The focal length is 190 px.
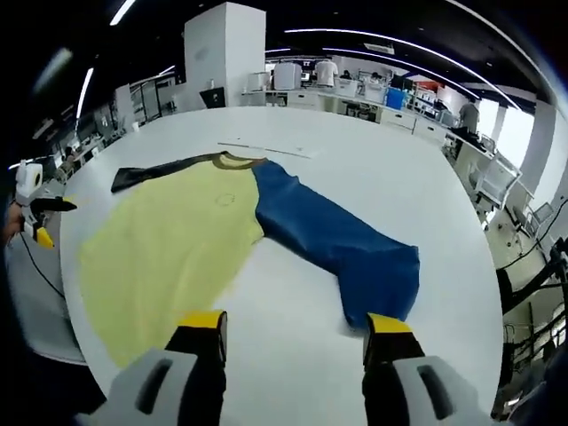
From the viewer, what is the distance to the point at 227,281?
0.602ft

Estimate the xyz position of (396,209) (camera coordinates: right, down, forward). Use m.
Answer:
(0.175, -0.030, 0.279)

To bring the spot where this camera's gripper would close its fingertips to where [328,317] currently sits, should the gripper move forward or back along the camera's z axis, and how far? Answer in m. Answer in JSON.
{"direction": "forward", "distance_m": 0.034}

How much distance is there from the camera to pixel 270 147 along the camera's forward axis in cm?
43.6

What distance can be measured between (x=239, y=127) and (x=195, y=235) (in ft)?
1.754

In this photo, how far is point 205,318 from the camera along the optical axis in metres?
0.084

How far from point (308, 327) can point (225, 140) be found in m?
0.532

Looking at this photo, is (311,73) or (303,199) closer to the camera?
(303,199)

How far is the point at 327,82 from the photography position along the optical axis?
9.943 ft

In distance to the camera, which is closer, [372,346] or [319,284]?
[372,346]

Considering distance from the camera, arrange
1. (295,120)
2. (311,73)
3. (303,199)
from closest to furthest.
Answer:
(303,199), (295,120), (311,73)

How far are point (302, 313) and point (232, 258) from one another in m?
0.098

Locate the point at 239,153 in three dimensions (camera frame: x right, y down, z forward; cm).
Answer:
(-12.8, -17.7, 41.3)

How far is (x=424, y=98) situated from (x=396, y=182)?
5950 mm

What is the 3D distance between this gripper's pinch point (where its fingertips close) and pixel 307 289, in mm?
56

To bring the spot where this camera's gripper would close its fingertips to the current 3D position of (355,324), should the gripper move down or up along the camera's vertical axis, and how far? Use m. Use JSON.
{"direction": "down", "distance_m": 0.035}

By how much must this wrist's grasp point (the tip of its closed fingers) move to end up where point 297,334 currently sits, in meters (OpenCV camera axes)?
(-0.006, 0.041, 0.022)

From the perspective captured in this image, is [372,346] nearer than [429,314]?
Yes

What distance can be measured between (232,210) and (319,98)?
7.140ft

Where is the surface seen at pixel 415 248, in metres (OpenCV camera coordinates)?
(0.149, 0.026, 0.190)

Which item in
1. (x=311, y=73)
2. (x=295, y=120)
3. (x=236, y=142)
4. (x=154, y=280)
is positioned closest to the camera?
(x=154, y=280)

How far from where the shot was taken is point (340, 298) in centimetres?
17.5

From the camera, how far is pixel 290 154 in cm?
40.7

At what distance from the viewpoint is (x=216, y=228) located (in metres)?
0.234

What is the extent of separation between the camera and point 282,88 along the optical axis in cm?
183.9

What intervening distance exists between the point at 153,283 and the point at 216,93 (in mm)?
2747

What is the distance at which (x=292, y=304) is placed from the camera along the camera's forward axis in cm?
17.1
